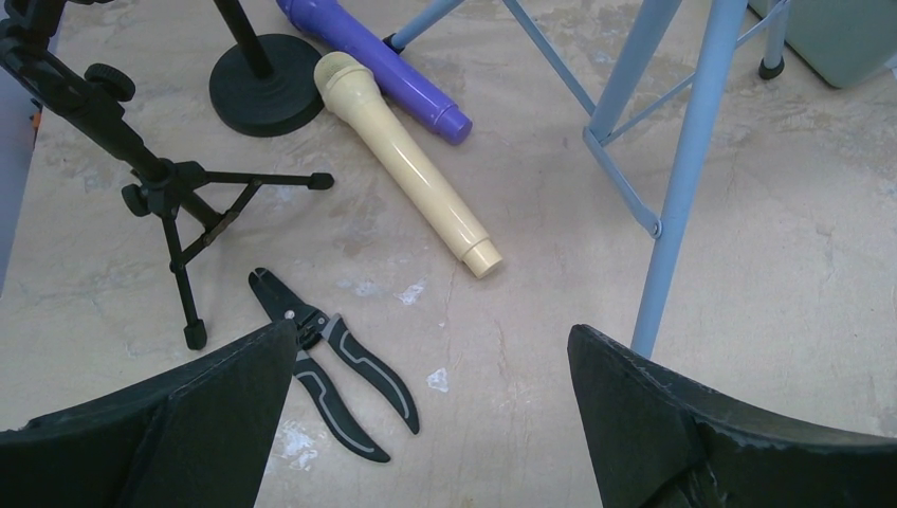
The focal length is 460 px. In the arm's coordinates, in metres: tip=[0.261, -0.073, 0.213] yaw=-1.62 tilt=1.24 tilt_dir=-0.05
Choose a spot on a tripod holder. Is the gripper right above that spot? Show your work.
Tripod holder: pixel (83, 100)
Where the gripper would land: (445, 397)
Error right in the picture ≈ -0.176 m
Error up in the picture ≈ 0.121 m
Picture right, in the arm's axes = (cos(yaw), sin(yaw)) = (cos(-1.62), sin(-1.62)) = (-0.049, -0.999)
Picture up, in the arm's axes = (-sin(yaw), cos(yaw)) = (0.999, -0.049)
Move = error right × picture right + error up × picture up = -0.176 × (-0.049, -0.999) + 0.121 × (0.999, -0.049) = (0.130, 0.170) m
New position = tip + move = (0.261, -0.073) + (0.130, 0.170) = (0.391, 0.097) m
Length of the move = √(0.130² + 0.170²) = 0.214 m
Lined up (within 0.02 m)? 0.214 ≥ 0.02, so no
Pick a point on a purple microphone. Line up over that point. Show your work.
Purple microphone: pixel (431, 105)
Where the gripper would land: (445, 397)
Error right in the picture ≈ -0.015 m
Error up in the picture ≈ 0.238 m
Picture right, in the arm's axes = (cos(yaw), sin(yaw)) = (cos(-1.62), sin(-1.62)) = (-0.049, -0.999)
Picture up, in the arm's axes = (-sin(yaw), cos(yaw)) = (0.999, -0.049)
Move = error right × picture right + error up × picture up = -0.015 × (-0.049, -0.999) + 0.238 × (0.999, -0.049) = (0.238, 0.003) m
New position = tip + move = (0.261, -0.073) + (0.238, 0.003) = (0.499, -0.070) m
Length of the move = √(0.238² + 0.003²) = 0.238 m
Lined up before moving (within 0.02 m)? 0.238 ≥ 0.02, so no
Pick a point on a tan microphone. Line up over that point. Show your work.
Tan microphone: pixel (344, 78)
Where the gripper would land: (445, 397)
Error right in the picture ≈ -0.086 m
Error up in the picture ≈ 0.250 m
Picture right, in the arm's axes = (cos(yaw), sin(yaw)) = (cos(-1.62), sin(-1.62)) = (-0.049, -0.999)
Picture up, in the arm's axes = (-sin(yaw), cos(yaw)) = (0.999, -0.049)
Move = error right × picture right + error up × picture up = -0.086 × (-0.049, -0.999) + 0.250 × (0.999, -0.049) = (0.254, 0.074) m
New position = tip + move = (0.261, -0.073) + (0.254, 0.074) = (0.515, 0.001) m
Length of the move = √(0.254² + 0.074²) = 0.265 m
Lined up before moving (within 0.02 m)? 0.265 ≥ 0.02, so no
